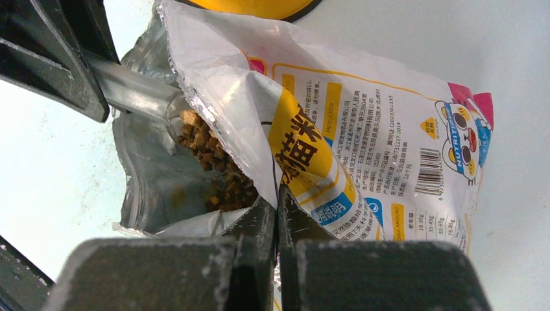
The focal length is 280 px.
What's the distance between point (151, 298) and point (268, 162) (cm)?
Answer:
8.6 centimeters
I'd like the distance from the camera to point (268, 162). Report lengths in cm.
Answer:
11.5 centimeters
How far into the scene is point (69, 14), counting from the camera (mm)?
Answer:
194 millimeters
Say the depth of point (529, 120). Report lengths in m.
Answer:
0.323 meters
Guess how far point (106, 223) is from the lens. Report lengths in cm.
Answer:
37.5 centimeters
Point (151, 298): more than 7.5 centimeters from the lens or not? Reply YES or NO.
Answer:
NO
